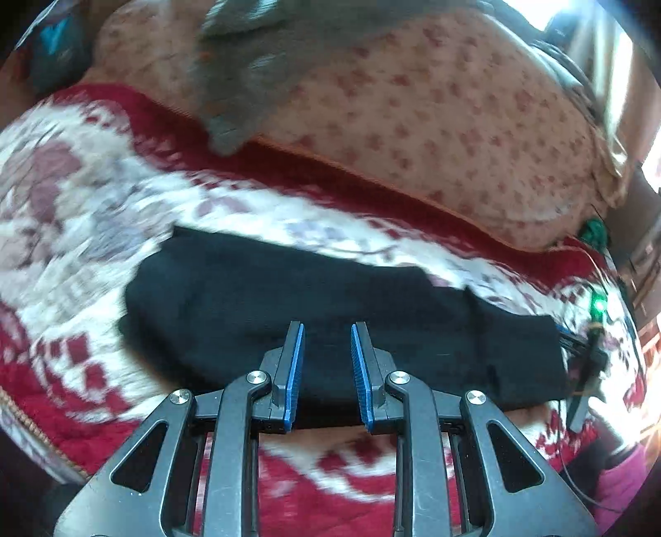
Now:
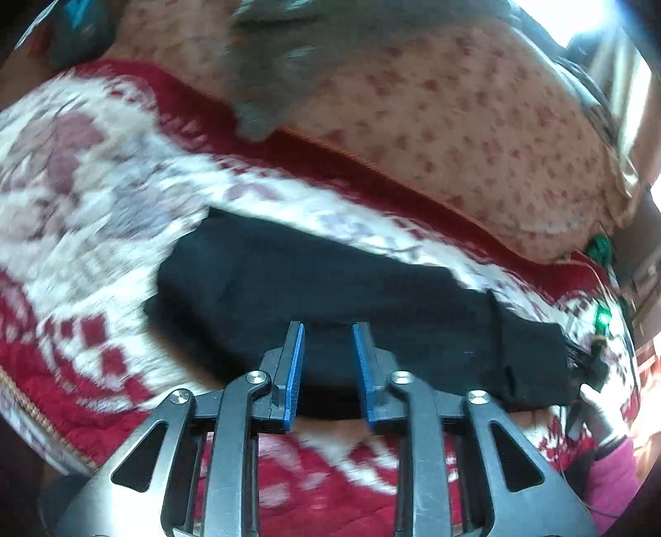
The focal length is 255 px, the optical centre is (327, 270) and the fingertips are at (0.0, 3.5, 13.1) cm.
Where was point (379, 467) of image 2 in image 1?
[350, 475]
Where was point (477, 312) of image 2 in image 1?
[454, 310]
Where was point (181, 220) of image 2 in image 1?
[153, 240]
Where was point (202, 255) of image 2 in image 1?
[168, 274]
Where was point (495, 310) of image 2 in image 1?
[474, 307]
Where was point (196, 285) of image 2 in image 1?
[164, 303]
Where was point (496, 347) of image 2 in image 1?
[475, 346]
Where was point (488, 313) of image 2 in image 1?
[466, 311]
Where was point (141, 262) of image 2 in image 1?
[117, 283]
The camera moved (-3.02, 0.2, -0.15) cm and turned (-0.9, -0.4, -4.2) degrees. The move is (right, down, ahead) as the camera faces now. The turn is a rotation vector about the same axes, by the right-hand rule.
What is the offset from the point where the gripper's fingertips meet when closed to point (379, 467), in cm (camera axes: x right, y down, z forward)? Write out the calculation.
In image 1: (350, 475)
Lens distortion: too large to triangulate
Depth: about 13.9 cm
Right of the camera: about 3.7 cm
Down from the camera: about 14.1 cm
Offset = (right, down, depth) - fingertips = (3.7, 14.1, 13.9) - (0.0, 3.5, 13.1) = (3.7, 10.6, 0.8) cm
Between the fingers? no
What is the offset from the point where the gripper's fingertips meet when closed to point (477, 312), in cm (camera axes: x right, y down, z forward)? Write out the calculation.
In image 1: (454, 310)
Lens distortion: too large to triangulate
Depth: about 21.3 cm
Right of the camera: about 14.5 cm
Down from the camera: about 4.0 cm
Offset = (right, down, depth) - fingertips = (14.5, 4.0, 21.3) - (0.0, 3.5, 13.1) = (14.5, 0.5, 8.2) cm
Between the fingers? no
